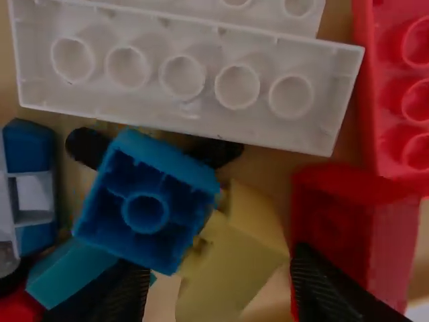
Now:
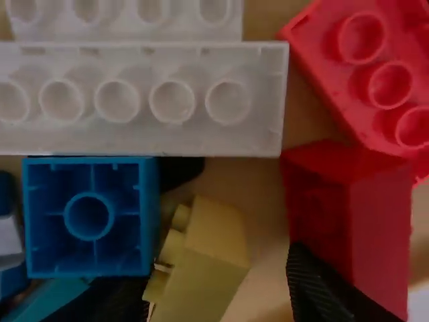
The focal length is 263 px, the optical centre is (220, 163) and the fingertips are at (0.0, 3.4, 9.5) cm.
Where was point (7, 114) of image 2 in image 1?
[68, 71]
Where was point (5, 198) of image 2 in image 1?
[45, 155]
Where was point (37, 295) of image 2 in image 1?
[62, 255]
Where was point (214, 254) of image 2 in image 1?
[255, 237]
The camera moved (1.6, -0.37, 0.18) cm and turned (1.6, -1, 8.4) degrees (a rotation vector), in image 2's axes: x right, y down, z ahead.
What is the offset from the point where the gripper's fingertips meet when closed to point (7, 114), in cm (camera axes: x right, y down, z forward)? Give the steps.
In image 1: (68, 71)
Lens distortion: small
Without the rotation = (68, 71) rotated by (-1.6, 1, -8.4) degrees = (64, 102)
Parallax in x = 64 − 7 = 57 px
Pixels from centre = 64 − 220 = -156 px
Depth = (focal length × move right − pixels from centre × move ahead) / parallax = (263 × 1.6 − (-156) × 0.18) / 57 = (420.8 − (-28.08)) / 57 = 448.88 / 57 = 7.9 cm
Right of the camera = (x − centre x) × depth / focal length = (7 − 220) × 7.9 / 263 = -6.4 cm
Down from the camera = (y − centre y) × depth / focal length = (114 − 163) × 7.9 / 263 = -1.5 cm
From the fingertips = (right, down, depth) − fingertips = (-6.4, -1.5, 7.9) − (0.0, 3.4, 9.5) = (-6.4, -4.9, -1.6) cm
Between the fingers? no
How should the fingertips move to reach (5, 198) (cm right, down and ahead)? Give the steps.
In image 1: (45, 155)
Lens distortion: small
Without the rotation = (45, 155) rotated by (-1.6, 1, -8.4) degrees = (53, 187)
Parallax in x = 53 − 5 = 48 px
Pixels from centre = 53 − 220 = -167 px
Depth = (focal length × move right − pixels from centre × move ahead) / parallax = (263 × 1.6 − (-167) × 0.18) / 48 = (420.8 − (-30.06)) / 48 = 450.86 / 48 = 9.4 cm
Right of the camera = (x − centre x) × depth / focal length = (5 − 220) × 9.4 / 263 = -7.7 cm
Down from the camera = (y − centre y) × depth / focal length = (198 − 163) × 9.4 / 263 = 1.3 cm
From the fingertips = (right, down, depth) − fingertips = (-7.7, 1.3, 9.4) − (0.0, 3.4, 9.5) = (-7.7, -2.1, -0.1) cm
Between the fingers? no
